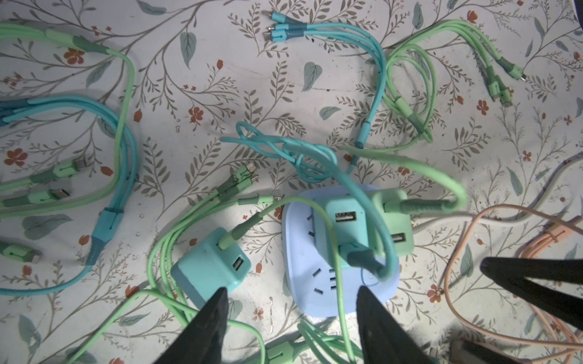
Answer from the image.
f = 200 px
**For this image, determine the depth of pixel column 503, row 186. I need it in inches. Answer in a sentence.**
The range from the camera to pixel column 503, row 186 is 9.4 in.

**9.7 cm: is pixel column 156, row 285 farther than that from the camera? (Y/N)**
Y

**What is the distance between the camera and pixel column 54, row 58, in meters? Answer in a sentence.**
Along the camera's viewing axis, pixel column 54, row 58 is 0.171 m out.

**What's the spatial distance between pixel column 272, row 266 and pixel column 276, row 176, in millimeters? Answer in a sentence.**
Taking depth into account, pixel column 272, row 266 and pixel column 276, row 176 are 78 mm apart.

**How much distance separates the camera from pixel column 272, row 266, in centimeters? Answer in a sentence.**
The z-distance from the camera to pixel column 272, row 266 is 18.9 cm.

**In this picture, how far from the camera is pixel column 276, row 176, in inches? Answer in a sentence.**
The distance from the camera to pixel column 276, row 176 is 7.7 in.

